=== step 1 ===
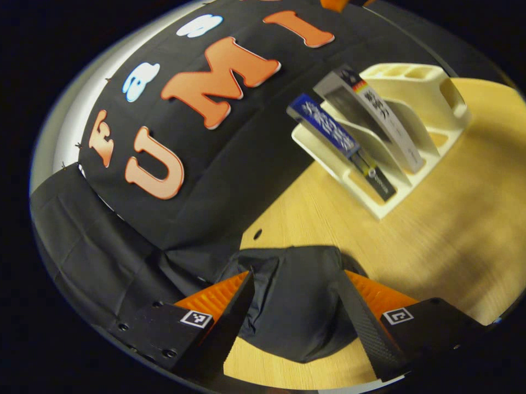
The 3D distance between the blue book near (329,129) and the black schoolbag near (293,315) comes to 36cm.
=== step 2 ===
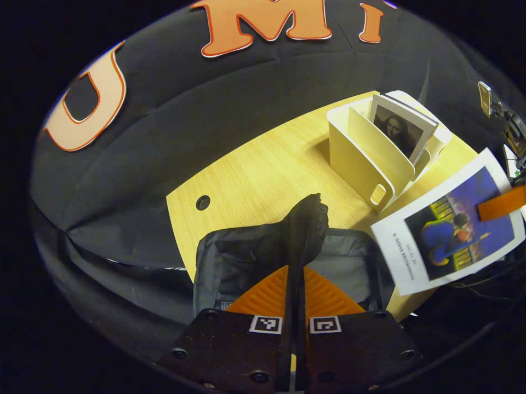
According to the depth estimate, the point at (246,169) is 56cm from the camera.
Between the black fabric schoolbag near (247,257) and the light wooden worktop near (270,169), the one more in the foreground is the black fabric schoolbag.
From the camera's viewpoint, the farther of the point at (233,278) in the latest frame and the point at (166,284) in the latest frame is the point at (166,284) in the latest frame.
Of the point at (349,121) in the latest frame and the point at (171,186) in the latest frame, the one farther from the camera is the point at (171,186) in the latest frame.
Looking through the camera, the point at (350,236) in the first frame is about 31cm away.
